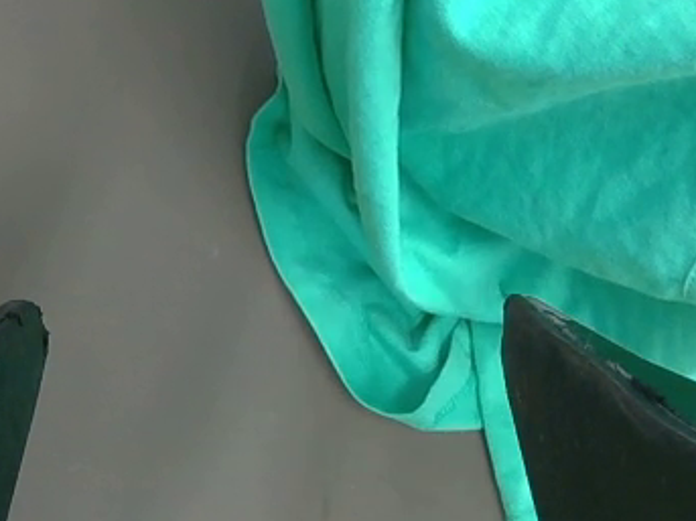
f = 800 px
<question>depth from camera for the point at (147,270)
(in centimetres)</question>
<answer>It's about 29.8 cm away.</answer>
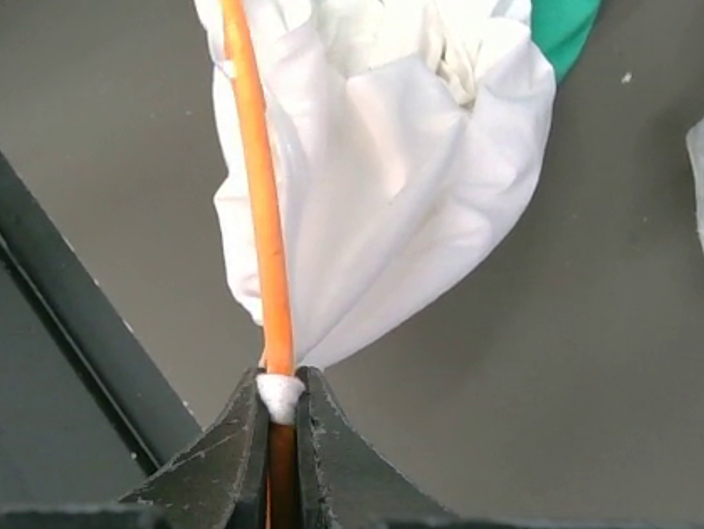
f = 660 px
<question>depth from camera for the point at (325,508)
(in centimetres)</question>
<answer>It's about 7.4 cm away.</answer>
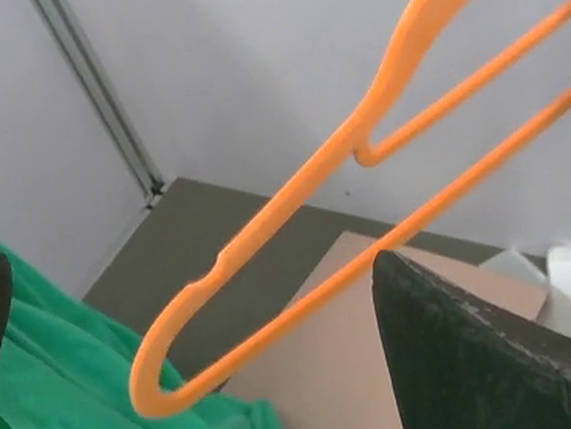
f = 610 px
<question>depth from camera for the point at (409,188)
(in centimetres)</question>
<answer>It's about 70.0 cm away.</answer>
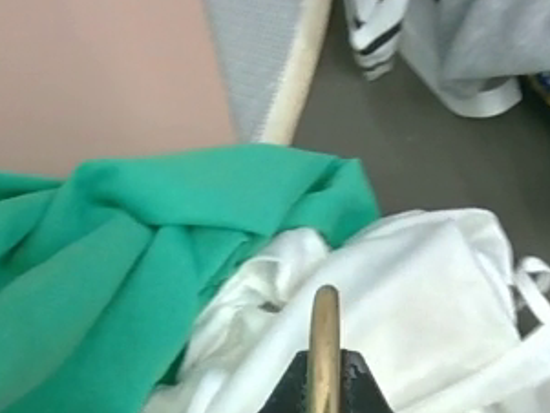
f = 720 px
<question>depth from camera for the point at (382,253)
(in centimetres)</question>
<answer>It's about 30.1 cm away.</answer>
